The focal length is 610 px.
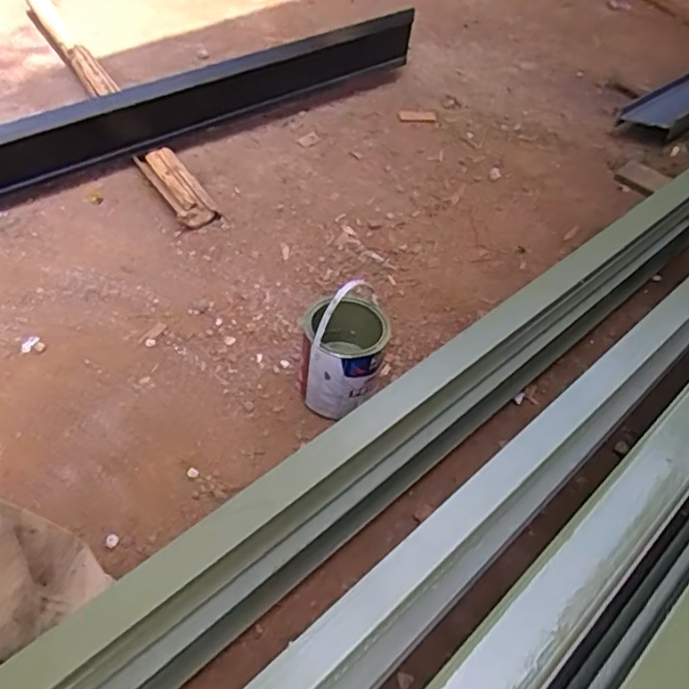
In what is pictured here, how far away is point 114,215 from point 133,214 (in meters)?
0.048

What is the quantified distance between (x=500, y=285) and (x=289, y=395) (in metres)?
0.621

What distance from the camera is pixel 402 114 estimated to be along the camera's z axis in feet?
6.866

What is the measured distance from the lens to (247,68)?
7.795 feet

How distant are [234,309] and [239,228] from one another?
298mm

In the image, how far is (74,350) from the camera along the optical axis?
130.4 centimetres

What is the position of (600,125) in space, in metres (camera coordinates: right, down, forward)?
(0.973, -0.834, 2.323)

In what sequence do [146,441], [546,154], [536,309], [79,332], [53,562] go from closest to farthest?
[53,562] < [536,309] < [146,441] < [79,332] < [546,154]

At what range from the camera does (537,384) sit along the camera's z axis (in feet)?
4.461

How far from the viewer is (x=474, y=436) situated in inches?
50.42

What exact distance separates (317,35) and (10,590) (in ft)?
7.291

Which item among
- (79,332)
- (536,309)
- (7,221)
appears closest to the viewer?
(536,309)

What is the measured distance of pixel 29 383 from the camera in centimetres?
126.0

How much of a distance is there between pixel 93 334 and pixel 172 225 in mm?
404

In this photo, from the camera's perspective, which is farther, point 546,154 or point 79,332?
point 546,154

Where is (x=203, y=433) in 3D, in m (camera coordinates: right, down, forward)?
(-0.281, 0.177, 1.219)

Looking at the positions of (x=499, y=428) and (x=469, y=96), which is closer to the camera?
(x=499, y=428)

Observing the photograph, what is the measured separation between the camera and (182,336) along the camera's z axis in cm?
136.1

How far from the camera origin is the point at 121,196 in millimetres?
1669

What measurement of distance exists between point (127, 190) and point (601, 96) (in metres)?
1.992

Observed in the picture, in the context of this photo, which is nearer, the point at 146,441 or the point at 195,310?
the point at 146,441

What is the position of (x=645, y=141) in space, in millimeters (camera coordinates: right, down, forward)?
(1131, -760, 2295)

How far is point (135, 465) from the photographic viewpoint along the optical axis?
3.825 feet
